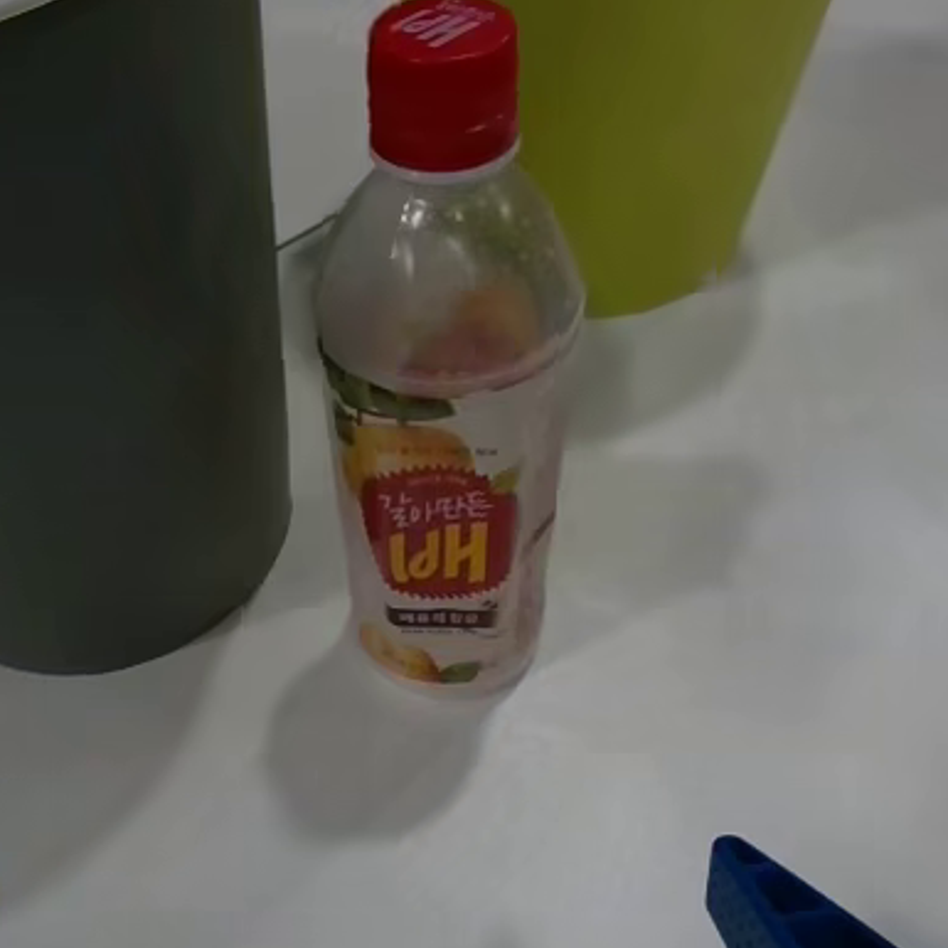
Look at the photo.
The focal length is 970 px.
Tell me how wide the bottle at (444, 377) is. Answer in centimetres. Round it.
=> It measures about 6cm.
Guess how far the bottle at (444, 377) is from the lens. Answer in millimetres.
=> That's 218mm.
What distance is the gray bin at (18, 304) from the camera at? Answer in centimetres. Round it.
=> About 22cm from the camera.
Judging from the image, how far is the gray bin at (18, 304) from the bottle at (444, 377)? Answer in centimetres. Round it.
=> Roughly 10cm.
